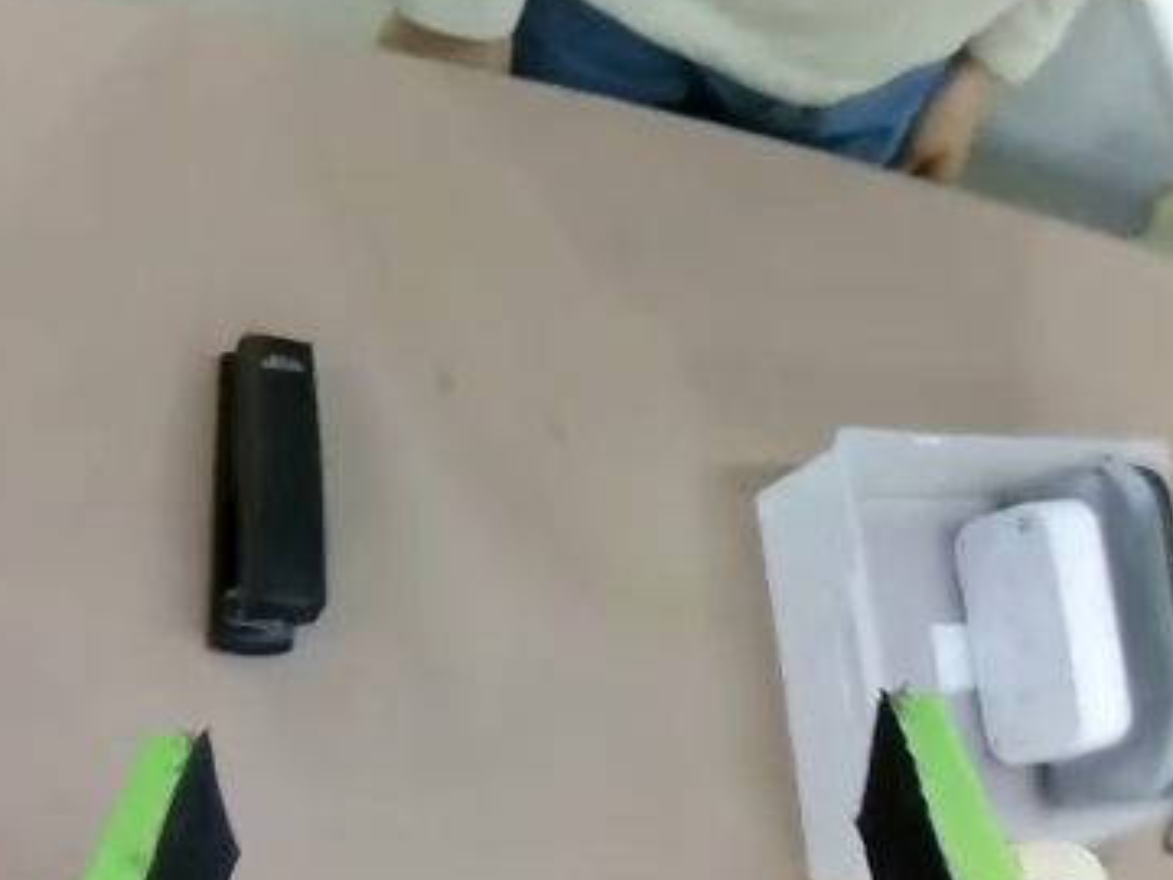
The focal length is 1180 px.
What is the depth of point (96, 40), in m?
0.501
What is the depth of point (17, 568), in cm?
41.3
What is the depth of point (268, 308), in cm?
49.4
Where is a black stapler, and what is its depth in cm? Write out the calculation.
Position in the image: (272, 503)
Opposite edges: (267, 337), (267, 653)
Size in the image = 653 − 337 = 316 px
True size ≈ 12.0 cm
Depth = focal length × true size / size in the image = 1180 × 12.0 / 316 = 44.8 cm
